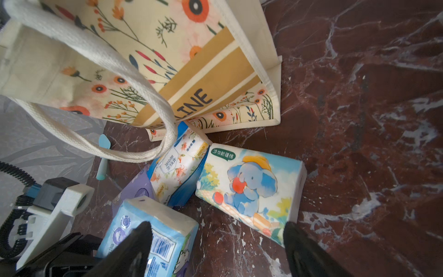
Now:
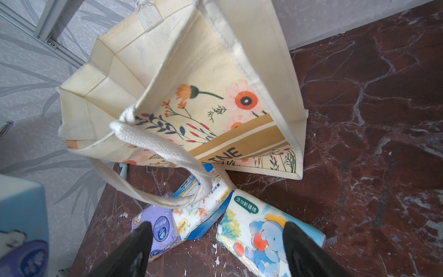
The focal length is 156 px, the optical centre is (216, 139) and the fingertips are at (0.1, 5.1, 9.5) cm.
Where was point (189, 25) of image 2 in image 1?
out of view
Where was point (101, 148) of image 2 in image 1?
[20, 67]
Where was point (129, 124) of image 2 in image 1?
[29, 4]
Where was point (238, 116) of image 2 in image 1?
[194, 36]
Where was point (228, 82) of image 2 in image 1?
out of view
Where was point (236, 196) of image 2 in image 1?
[213, 148]
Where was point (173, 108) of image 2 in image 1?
[108, 16]
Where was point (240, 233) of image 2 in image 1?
[219, 182]
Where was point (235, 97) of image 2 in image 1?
[182, 1]
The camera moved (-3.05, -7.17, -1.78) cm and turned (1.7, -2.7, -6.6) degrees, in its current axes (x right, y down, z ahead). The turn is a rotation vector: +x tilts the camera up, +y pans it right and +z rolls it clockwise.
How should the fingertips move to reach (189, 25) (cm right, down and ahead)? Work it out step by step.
In image 1: out of view, so can't triangulate
Depth: about 9.3 cm
Right of the camera: about -1.6 cm
Down from the camera: about -6.4 cm
From the fingertips = (right, down, depth) - fingertips = (-1.6, -6.4, 9.3) - (0.1, 5.1, 9.5) = (-1.7, -11.5, -0.2) cm
Would the fingertips close on that exact spot? no
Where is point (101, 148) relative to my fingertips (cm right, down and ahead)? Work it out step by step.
In image 1: (20, 67)
Lens distortion: small
Corrected for the turn = (20, 67) rotated by (-1.7, 2.7, 6.6) degrees = (49, 56)
Shift in y = 56 - 148 = -92 px
Pixels from centre = 56 - 139 = -83 px
Depth = (focal length * move down - pixels from centre * move ahead) / shift = (156 * (-7.17) - (-83) * (-1.78)) / (-92) = (-1118.52 - 147.74) / (-92) = -1266.26 / (-92) = 13.8 cm
Right of the camera = (x - centre x) * depth / focal length = (101 - 216) * 13.8 / 156 = -10.2 cm
Down from the camera = (y - centre y) * depth / focal length = (148 - 139) * 13.8 / 156 = 0.8 cm
From the fingertips = (right, down, depth) - fingertips = (-10.2, 0.8, 13.8) - (0.1, 5.1, 9.5) = (-10.3, -4.3, 4.3) cm
Would the fingertips close on that exact spot? no
